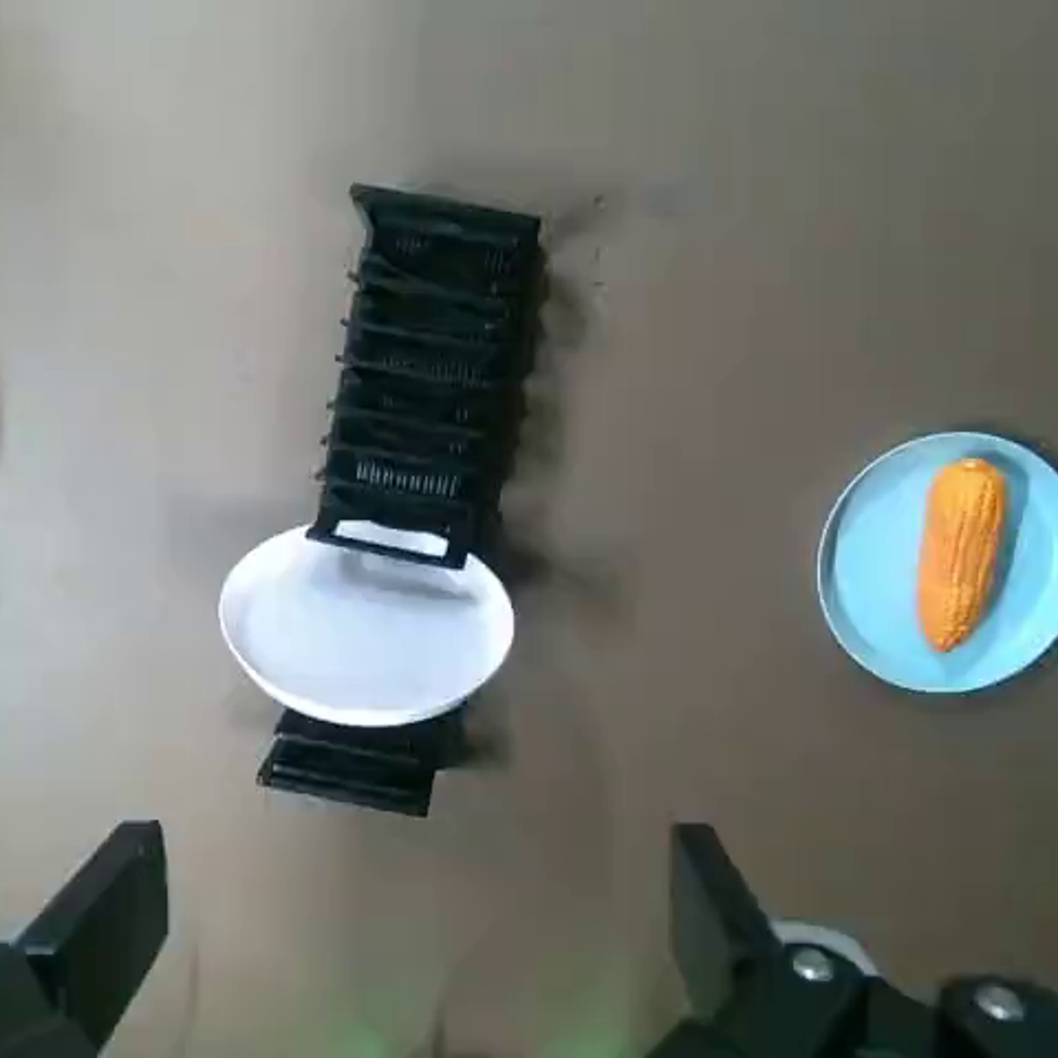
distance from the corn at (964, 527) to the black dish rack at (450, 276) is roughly 38.2 centimeters
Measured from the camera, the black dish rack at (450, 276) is 57.6 centimeters away.
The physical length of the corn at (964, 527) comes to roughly 13.3 centimeters.
